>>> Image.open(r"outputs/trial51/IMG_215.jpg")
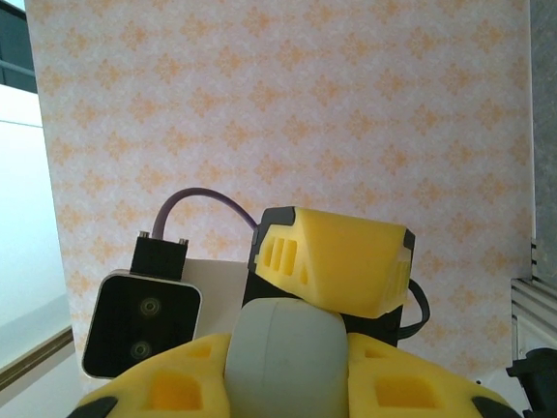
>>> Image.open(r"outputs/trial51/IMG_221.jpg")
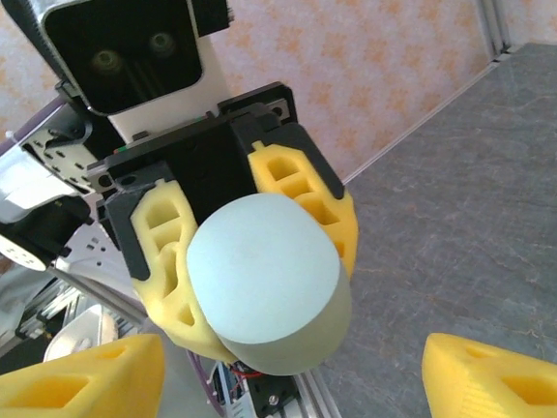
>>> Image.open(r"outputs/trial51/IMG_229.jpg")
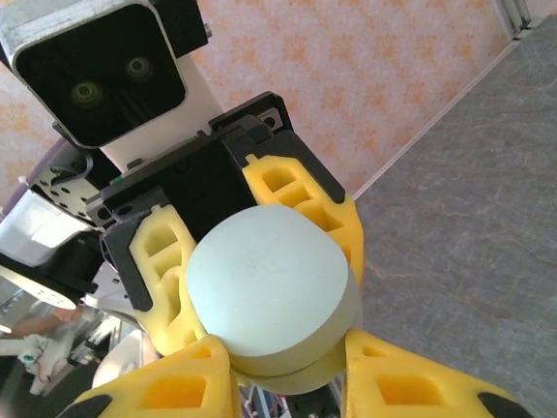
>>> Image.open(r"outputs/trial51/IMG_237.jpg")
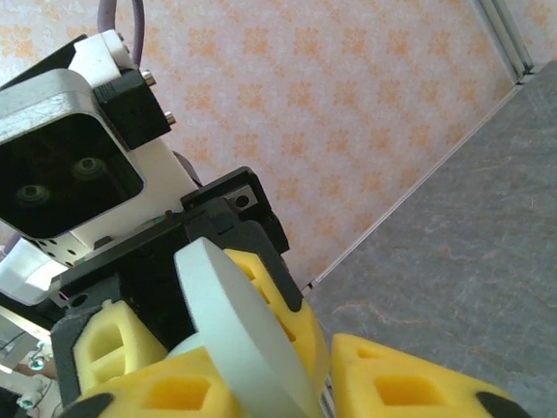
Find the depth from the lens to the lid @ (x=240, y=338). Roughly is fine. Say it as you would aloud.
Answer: Seven centimetres
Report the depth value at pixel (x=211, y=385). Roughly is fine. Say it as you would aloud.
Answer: Seven centimetres
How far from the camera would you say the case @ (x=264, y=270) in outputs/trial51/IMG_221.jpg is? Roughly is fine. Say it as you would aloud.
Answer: Ten centimetres
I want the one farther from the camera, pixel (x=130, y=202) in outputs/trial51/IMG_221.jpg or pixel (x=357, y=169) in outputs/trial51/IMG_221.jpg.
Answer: Pixel (x=357, y=169) in outputs/trial51/IMG_221.jpg
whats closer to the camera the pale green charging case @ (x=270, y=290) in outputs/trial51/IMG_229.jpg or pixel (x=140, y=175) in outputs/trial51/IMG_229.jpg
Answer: The pale green charging case @ (x=270, y=290) in outputs/trial51/IMG_229.jpg
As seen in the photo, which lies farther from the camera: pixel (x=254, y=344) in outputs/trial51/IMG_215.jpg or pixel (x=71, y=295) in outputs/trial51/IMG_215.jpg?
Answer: Pixel (x=71, y=295) in outputs/trial51/IMG_215.jpg
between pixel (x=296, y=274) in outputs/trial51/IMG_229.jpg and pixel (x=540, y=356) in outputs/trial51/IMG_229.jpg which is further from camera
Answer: Pixel (x=540, y=356) in outputs/trial51/IMG_229.jpg
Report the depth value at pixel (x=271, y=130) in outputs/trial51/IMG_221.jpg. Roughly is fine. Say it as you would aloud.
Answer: Fifteen centimetres
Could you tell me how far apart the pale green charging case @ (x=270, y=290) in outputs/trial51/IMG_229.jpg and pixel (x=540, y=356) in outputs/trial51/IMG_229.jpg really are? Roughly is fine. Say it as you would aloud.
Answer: Forty-three centimetres
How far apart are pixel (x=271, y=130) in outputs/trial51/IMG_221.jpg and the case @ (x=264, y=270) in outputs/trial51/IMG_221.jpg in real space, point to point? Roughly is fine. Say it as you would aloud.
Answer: Seven centimetres
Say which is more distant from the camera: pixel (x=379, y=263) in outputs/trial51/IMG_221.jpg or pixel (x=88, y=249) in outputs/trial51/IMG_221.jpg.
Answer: Pixel (x=379, y=263) in outputs/trial51/IMG_221.jpg
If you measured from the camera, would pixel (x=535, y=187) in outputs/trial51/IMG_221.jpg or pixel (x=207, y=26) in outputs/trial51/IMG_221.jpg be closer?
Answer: Pixel (x=207, y=26) in outputs/trial51/IMG_221.jpg
